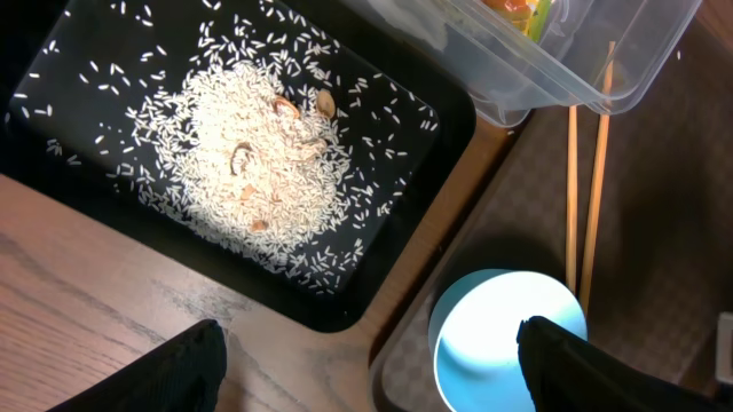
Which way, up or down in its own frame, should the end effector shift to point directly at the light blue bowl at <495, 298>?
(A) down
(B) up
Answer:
(A) down
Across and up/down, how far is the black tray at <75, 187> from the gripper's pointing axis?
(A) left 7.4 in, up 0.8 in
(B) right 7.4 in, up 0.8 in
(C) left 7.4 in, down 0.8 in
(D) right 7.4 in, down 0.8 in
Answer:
(C) left 7.4 in, down 0.8 in
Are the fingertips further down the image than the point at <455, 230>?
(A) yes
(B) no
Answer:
(A) yes
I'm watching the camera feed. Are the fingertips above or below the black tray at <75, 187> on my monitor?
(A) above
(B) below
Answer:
(B) below
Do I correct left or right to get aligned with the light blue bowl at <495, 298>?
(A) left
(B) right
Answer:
(B) right
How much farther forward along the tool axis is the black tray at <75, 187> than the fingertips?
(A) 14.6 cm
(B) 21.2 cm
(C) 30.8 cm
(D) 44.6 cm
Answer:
(A) 14.6 cm
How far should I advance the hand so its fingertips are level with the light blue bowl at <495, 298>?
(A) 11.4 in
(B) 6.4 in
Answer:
(B) 6.4 in
